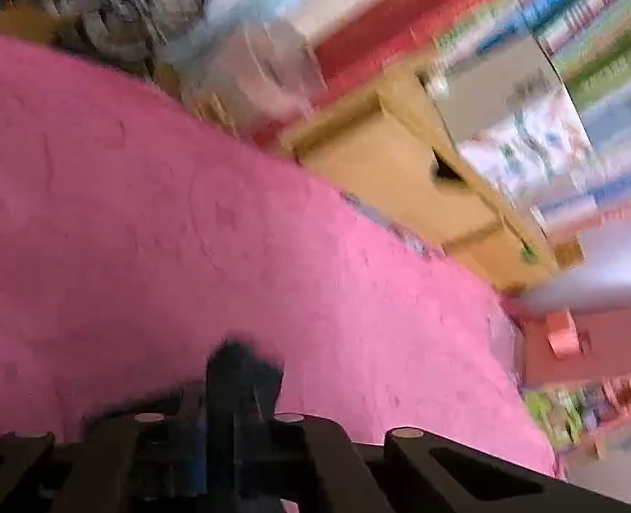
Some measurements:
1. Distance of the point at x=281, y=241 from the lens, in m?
Maybe 0.250 m.
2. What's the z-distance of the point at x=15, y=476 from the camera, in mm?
That's 67 mm.
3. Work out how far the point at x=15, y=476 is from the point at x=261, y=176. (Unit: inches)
Somewhere around 8.0 in.
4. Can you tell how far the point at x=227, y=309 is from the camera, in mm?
That's 203 mm.
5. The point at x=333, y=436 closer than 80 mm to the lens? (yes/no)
No
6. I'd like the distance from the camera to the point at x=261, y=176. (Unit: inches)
10.1 in, roughly.
